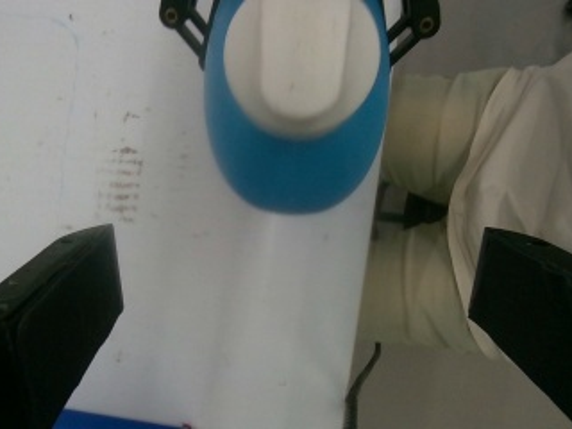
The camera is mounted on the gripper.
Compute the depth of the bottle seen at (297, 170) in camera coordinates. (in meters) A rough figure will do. 0.10 meters
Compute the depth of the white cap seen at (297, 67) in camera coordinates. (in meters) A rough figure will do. 0.07 meters
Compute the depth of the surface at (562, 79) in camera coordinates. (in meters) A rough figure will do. 0.43 meters
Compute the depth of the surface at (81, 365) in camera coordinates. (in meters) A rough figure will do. 0.08 meters
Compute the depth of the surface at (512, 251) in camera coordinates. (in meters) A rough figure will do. 0.08 meters
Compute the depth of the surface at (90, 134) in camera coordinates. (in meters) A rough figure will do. 0.36 meters
